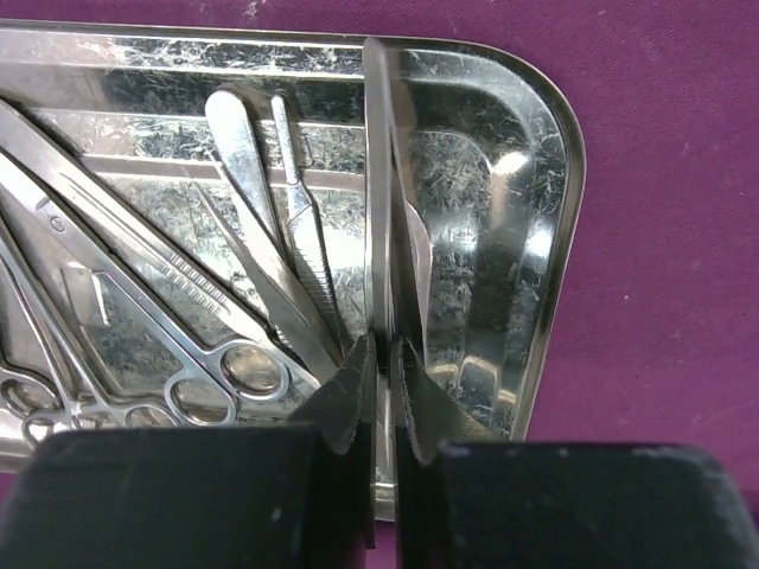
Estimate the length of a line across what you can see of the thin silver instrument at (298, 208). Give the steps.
True size ≈ 7.0 cm
Edges: (272, 98), (328, 330)
Size in the image = √((328 - 272)² + (330 - 98)²) = 239 px
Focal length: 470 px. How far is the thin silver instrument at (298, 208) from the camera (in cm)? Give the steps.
Distance from the camera = focal length × true size / size in the image = 470 × 7.0 / 239 = 13.8 cm
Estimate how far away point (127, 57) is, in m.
0.120
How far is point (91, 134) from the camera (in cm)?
13.1
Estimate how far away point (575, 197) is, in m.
0.123
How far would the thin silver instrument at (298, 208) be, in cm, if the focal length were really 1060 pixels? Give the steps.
Distance from the camera = focal length × true size / size in the image = 1060 × 7.0 / 239 = 31.0 cm
